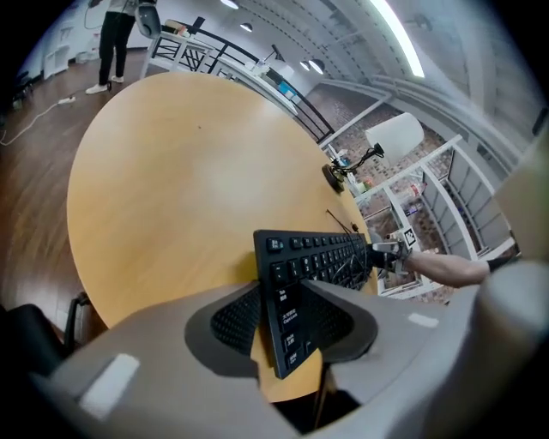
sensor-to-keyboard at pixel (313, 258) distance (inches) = 5.0
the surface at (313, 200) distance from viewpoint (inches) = 10.4
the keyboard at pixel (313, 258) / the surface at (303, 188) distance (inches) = 6.5
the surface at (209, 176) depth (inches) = 4.6
